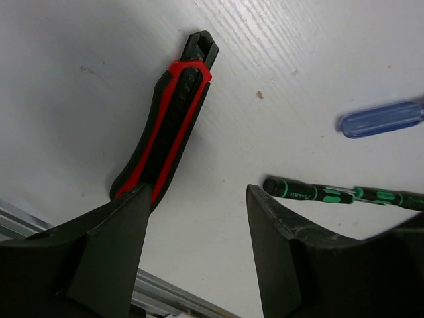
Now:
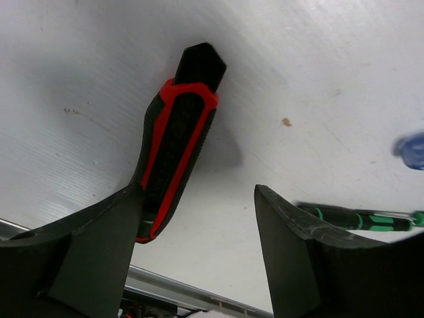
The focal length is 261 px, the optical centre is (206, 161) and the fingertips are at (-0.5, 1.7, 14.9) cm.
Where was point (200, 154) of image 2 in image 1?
[195, 125]
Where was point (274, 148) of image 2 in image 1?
[249, 118]
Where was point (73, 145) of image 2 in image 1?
[81, 105]
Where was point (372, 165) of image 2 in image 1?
[322, 140]
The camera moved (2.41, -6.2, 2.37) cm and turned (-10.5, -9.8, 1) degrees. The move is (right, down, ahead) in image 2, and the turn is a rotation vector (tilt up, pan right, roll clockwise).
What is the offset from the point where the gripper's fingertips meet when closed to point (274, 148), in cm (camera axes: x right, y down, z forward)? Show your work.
Same point in image 1: (249, 118)
Lens distortion: small
With the camera's turn undone = (249, 118) rotated by (10.5, 9.8, -1) degrees = (299, 62)
Disparity in y = 62 - 148 = -86 px
Pixels from centre = 62 - 161 = -99 px
Depth = (focal length * move down - pixels from centre * move ahead) / disparity = (261 * (-6.2) - (-99) * 2.37) / (-86) = (-1618.2 - (-234.63)) / (-86) = -1383.57 / (-86) = 16.1 cm
Right of the camera = (x - centre x) * depth / focal length = (274 - 206) * 16.1 / 261 = 4.2 cm
Down from the camera = (y - centre y) * depth / focal length = (148 - 161) * 16.1 / 261 = -0.8 cm
From the fingertips = (right, down, depth) - fingertips = (4.2, -0.8, 16.1) - (-0.5, 1.7, 14.9) = (4.7, -2.5, 1.2) cm
Is that point where the fingertips would close? no
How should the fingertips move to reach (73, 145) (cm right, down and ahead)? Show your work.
Same point in image 1: (81, 105)
Lens distortion: small
With the camera's turn undone = (81, 105) rotated by (10.5, 9.8, -1) degrees = (126, 60)
Disparity in y = 60 - 145 = -85 px
Pixels from centre = 60 - 161 = -101 px
Depth = (focal length * move down - pixels from centre * move ahead) / disparity = (261 * (-6.2) - (-101) * 2.37) / (-85) = (-1618.2 - (-239.37)) / (-85) = -1378.83 / (-85) = 16.2 cm
Right of the camera = (x - centre x) * depth / focal length = (73 - 206) * 16.2 / 261 = -8.3 cm
Down from the camera = (y - centre y) * depth / focal length = (145 - 161) * 16.2 / 261 = -1.0 cm
From the fingertips = (right, down, depth) - fingertips = (-8.3, -1.0, 16.2) - (-0.5, 1.7, 14.9) = (-7.8, -2.7, 1.3) cm
Is that point where the fingertips would close? no
